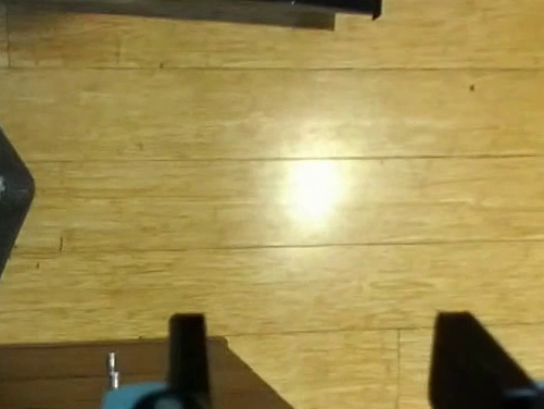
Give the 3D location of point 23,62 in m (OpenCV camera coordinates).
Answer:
(-0.366, -0.209, 1.160)

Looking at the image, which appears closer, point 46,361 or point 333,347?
point 46,361

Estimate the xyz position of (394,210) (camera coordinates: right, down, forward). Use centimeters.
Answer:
(18.9, 1.2, 129.3)

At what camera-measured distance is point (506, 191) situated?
1.336 m

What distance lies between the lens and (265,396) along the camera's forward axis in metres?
0.812

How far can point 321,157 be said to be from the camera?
49.80 inches

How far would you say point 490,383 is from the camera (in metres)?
0.144

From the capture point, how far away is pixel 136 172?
119.8 cm

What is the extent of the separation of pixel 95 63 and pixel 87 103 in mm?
60

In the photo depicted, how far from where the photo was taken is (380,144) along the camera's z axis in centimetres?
128.7

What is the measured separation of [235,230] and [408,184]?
0.286 metres

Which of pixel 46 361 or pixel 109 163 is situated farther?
pixel 109 163

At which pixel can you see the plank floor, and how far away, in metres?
(508, 176), 1.336 metres

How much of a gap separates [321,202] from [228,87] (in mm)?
229

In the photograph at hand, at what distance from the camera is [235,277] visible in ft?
4.045

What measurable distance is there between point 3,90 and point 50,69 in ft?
0.249

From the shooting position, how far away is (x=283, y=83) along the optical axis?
125.0cm
